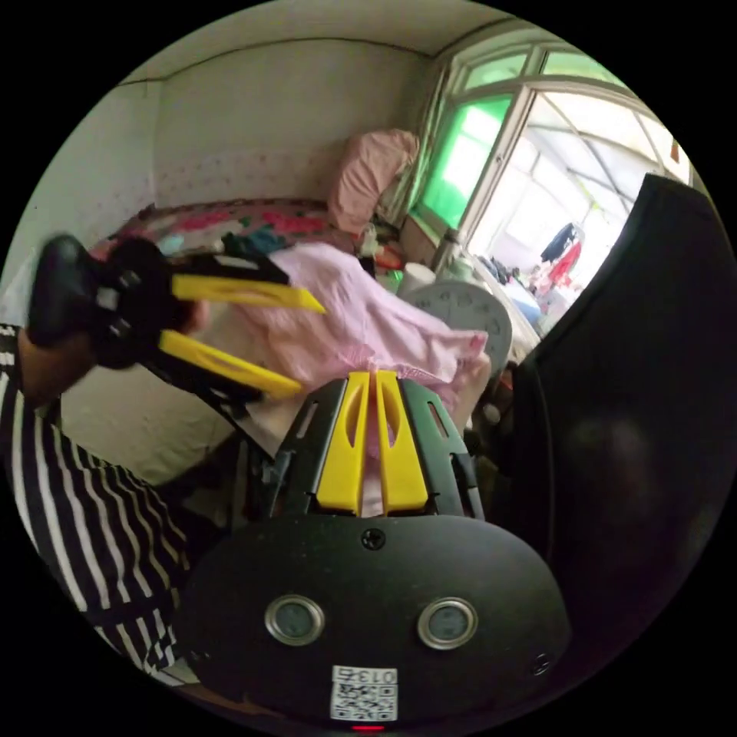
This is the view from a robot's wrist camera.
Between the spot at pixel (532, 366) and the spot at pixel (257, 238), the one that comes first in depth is the spot at pixel (532, 366).
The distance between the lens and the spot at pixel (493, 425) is 52.5 centimetres.
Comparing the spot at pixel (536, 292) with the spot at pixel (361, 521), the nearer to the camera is the spot at pixel (361, 521).
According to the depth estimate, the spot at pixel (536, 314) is 245.1 centimetres from the camera.
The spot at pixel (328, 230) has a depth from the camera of 147.9 centimetres.
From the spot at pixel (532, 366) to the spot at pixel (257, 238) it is 144.6 centimetres.
